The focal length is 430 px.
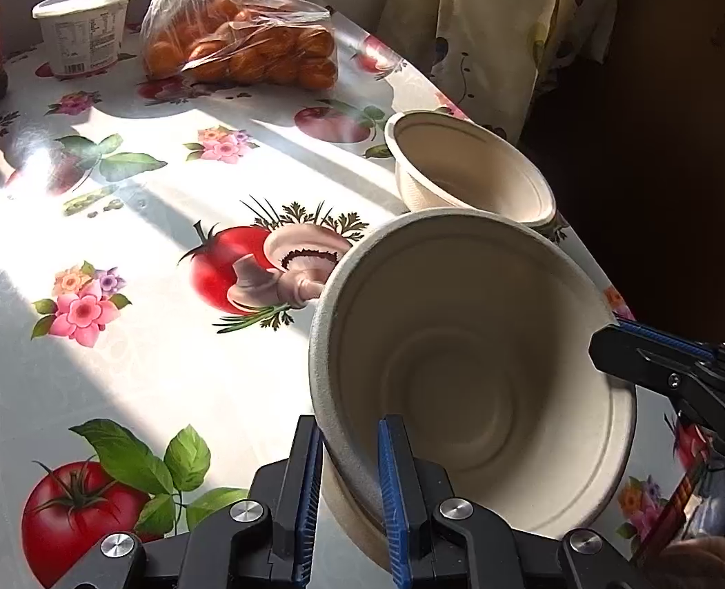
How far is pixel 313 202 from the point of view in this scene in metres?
0.28

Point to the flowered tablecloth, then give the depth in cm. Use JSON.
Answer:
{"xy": [87, 245], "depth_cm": 21.6}

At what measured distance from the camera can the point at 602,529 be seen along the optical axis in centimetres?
18.4

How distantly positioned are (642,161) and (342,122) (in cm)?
75.2

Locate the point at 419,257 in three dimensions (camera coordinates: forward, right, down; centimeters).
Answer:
(16.5, 2.2, -1.5)

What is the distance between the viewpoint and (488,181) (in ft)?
1.07

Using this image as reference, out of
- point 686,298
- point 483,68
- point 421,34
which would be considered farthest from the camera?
point 686,298

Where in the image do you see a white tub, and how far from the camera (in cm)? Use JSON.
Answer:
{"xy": [84, 27], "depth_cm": 29.9}

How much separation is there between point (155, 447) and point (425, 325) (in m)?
0.13

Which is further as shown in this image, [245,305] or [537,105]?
[537,105]

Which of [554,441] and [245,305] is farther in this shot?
[245,305]

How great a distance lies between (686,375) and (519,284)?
84 mm

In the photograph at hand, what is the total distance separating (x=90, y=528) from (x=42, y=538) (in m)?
0.03

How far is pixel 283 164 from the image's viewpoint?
1.000 feet

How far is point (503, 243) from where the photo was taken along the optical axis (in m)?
0.17

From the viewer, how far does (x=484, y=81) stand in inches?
20.67

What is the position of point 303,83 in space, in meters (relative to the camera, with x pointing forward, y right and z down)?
(0.386, -0.057, -0.214)

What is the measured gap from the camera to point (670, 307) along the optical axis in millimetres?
769

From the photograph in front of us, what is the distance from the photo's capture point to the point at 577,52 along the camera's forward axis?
772mm
